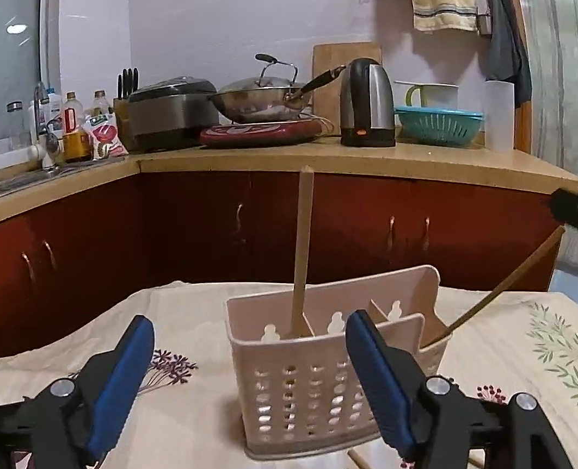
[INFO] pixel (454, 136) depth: 84.0 centimeters
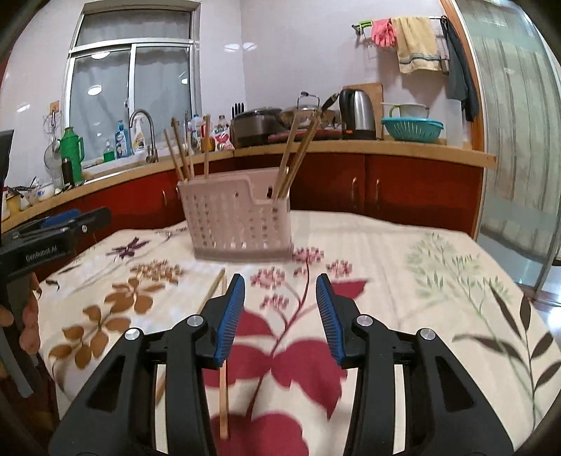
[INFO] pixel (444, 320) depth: 18.3 centimeters
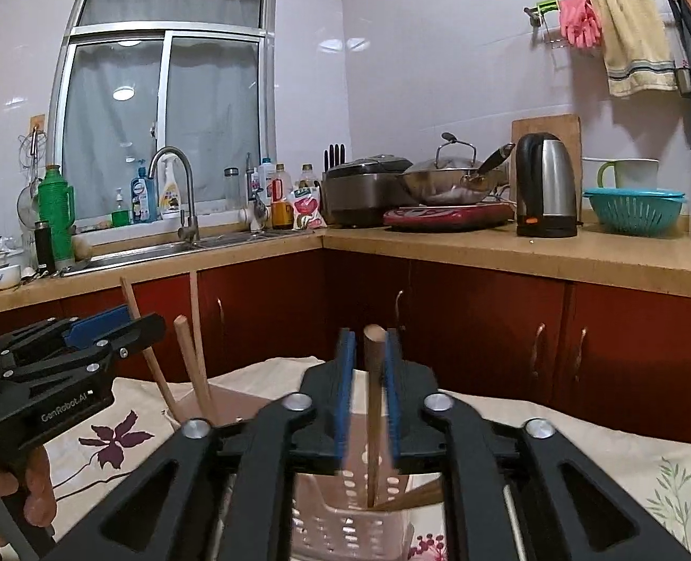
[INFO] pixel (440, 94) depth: 114.6 centimeters
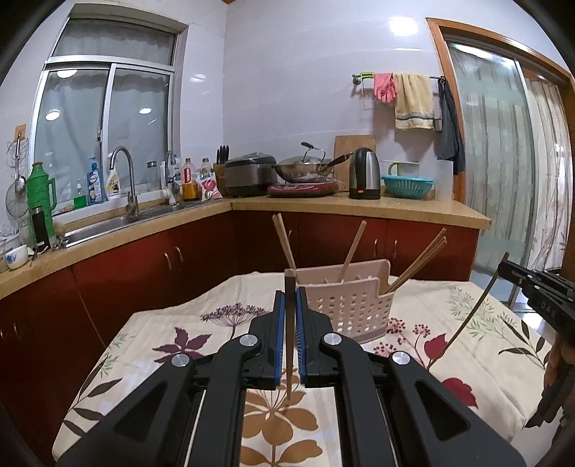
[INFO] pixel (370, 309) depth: 35.6 centimeters
